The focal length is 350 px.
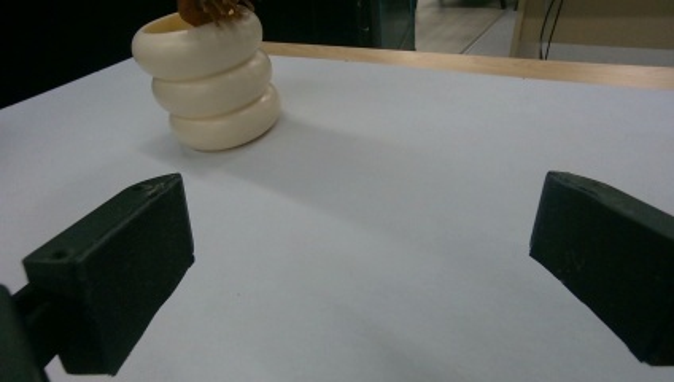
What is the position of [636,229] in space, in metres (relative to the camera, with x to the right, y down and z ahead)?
(0.057, 0.007, 0.065)

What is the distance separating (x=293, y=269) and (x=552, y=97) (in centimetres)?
26.1

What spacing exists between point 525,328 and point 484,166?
0.12 m

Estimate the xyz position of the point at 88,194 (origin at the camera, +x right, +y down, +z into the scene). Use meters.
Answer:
(-0.203, 0.004, 0.280)

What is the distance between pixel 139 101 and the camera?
429 mm

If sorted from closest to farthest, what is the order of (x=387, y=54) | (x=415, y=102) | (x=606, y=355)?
(x=606, y=355) < (x=415, y=102) < (x=387, y=54)

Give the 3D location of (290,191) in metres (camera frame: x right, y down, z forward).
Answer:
(-0.033, 0.001, 0.244)

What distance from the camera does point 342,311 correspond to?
6.58 inches

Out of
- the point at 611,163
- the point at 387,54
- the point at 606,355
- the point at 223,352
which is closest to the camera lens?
the point at 606,355

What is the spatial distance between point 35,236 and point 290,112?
0.740 feet

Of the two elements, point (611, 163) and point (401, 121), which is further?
point (401, 121)

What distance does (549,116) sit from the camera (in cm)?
26.9

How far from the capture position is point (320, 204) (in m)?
0.23

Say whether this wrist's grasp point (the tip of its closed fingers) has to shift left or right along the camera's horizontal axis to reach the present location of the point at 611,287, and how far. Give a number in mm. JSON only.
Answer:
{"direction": "right", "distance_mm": 48}

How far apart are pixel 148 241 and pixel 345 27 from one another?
164.2cm

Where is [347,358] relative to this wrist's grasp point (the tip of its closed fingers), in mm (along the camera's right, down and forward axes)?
(-4, 66, 37)

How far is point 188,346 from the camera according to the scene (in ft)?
0.54

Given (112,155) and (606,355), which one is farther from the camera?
(112,155)

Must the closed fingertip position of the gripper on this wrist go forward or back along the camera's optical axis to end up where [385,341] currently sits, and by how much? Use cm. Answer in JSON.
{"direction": "forward", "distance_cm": 4.0}

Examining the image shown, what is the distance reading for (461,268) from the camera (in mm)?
175

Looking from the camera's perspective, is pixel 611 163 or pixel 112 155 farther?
pixel 112 155

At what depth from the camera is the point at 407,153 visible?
0.850 feet

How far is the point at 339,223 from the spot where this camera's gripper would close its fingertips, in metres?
0.10

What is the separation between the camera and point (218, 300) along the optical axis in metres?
0.18

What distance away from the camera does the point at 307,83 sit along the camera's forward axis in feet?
1.29

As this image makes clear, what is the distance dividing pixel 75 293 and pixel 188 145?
0.884ft
